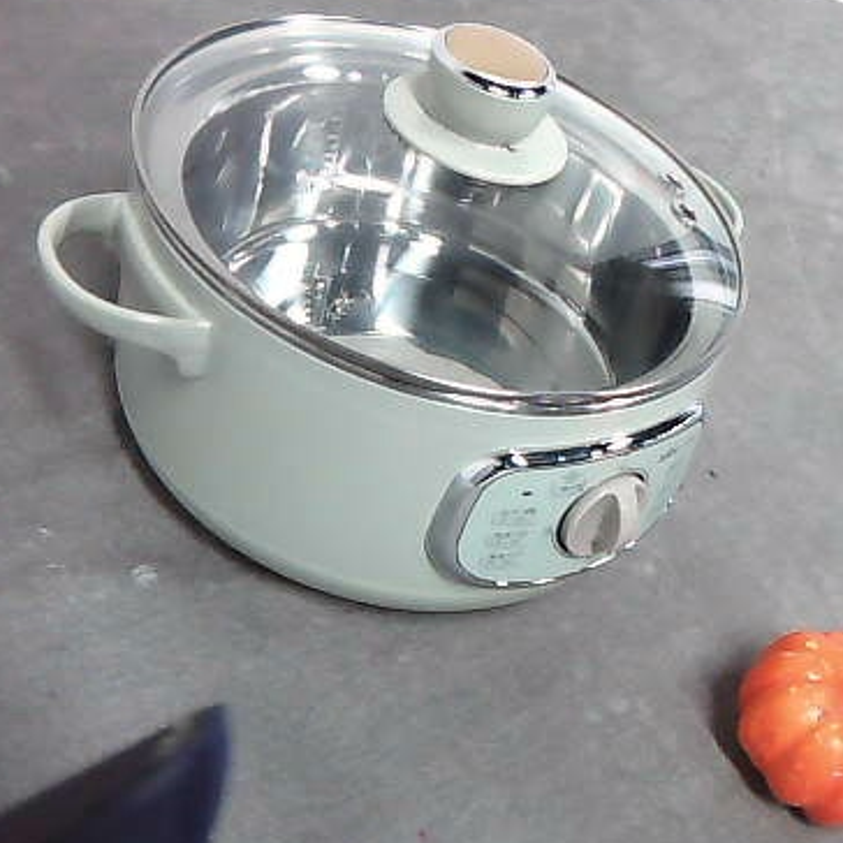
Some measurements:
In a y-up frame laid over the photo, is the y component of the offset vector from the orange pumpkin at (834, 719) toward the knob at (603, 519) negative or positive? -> positive
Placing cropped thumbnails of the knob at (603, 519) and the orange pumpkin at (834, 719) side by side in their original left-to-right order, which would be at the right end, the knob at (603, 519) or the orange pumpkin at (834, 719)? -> the orange pumpkin
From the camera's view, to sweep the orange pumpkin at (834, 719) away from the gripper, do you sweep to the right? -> yes
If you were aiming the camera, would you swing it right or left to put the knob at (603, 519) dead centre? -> right
